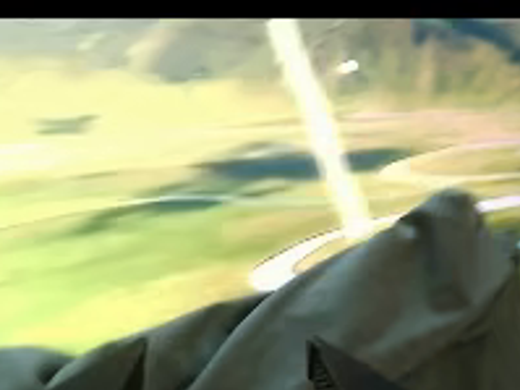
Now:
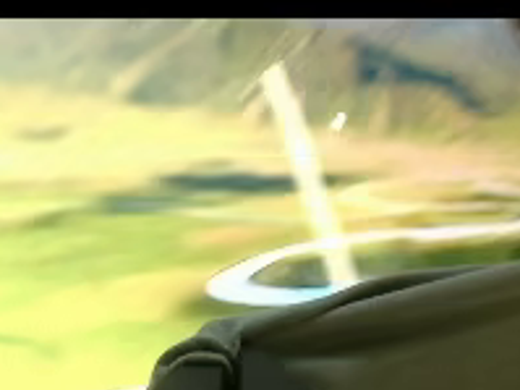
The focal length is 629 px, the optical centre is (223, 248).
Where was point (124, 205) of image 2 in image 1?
[158, 198]
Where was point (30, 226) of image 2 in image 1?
[58, 230]
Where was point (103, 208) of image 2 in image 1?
[136, 204]
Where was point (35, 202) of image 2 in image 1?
[62, 202]
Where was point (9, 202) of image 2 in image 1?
[33, 204]
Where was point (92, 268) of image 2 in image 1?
[128, 271]
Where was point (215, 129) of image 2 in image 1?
[251, 105]
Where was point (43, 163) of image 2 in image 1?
[67, 157]
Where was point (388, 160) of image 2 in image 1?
[434, 128]
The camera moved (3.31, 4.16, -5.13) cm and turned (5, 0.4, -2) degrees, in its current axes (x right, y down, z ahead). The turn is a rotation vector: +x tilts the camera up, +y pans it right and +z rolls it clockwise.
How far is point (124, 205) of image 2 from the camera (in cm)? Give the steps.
Same point in image 1: (158, 198)
Lens distortion: small
Without the rotation = (158, 198) rotated by (-5, -0.4, 2) degrees = (155, 251)
Disparity in y = 251 - 205 = 46 px
Pixels from centre = 251 - 248 = 3 px
Depth = (focal length * move down - pixels from centre * move ahead) / disparity = (629 * 4.16 - 3 * (-5.13)) / 46 = (2616.64 - (-15.39)) / 46 = 2632.03 / 46 = 57.2 cm
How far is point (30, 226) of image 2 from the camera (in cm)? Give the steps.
Same point in image 1: (58, 230)
Lens distortion: small
Without the rotation = (58, 230) rotated by (-5, -0.4, 2) degrees = (53, 279)
Disparity in y = 279 - 226 = 53 px
Pixels from centre = 279 - 248 = 31 px
Depth = (focal length * move down - pixels from centre * move ahead) / disparity = (629 * 4.16 - 31 * (-5.13)) / 53 = (2616.64 - (-159.03)) / 53 = 2775.67 / 53 = 52.4 cm
